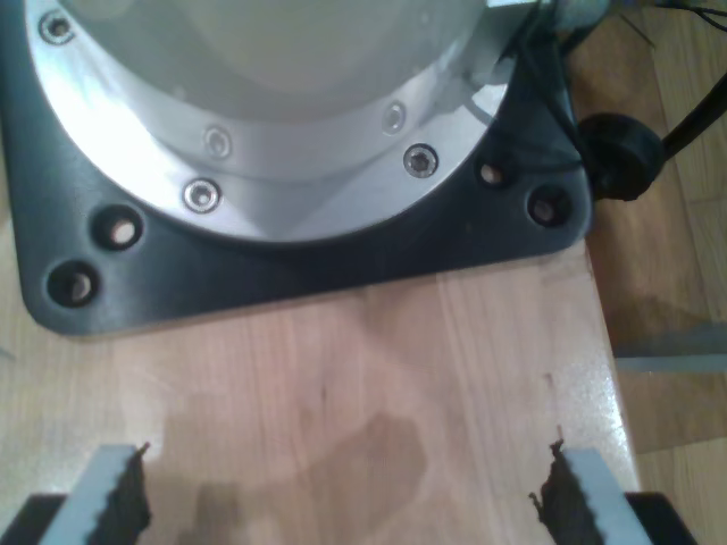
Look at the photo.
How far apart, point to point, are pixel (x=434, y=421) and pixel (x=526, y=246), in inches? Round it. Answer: 2 inches.
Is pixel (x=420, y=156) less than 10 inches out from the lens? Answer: Yes.
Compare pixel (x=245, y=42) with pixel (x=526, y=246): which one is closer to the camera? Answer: Pixel (x=245, y=42).
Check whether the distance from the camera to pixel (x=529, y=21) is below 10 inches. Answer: Yes.
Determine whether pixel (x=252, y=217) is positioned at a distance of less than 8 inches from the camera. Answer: Yes.
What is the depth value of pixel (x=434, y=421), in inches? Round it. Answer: 7 inches.
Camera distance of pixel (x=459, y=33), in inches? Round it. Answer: 4 inches.
